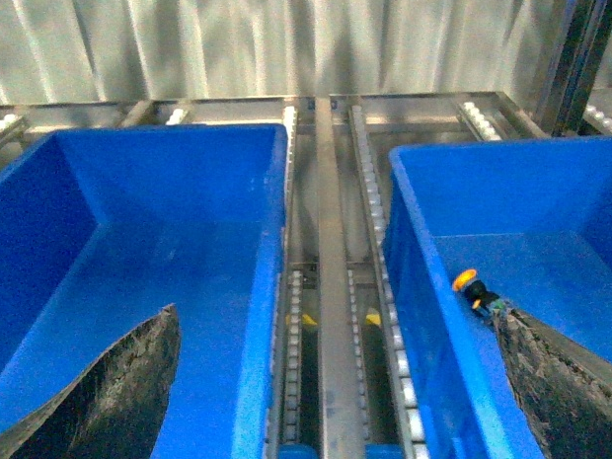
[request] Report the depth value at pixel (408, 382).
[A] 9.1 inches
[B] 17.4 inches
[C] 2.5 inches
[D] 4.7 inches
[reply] [B]
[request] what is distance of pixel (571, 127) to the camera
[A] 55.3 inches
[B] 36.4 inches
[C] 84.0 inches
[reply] [B]
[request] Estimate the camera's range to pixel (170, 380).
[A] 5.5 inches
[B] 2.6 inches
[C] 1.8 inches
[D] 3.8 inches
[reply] [D]
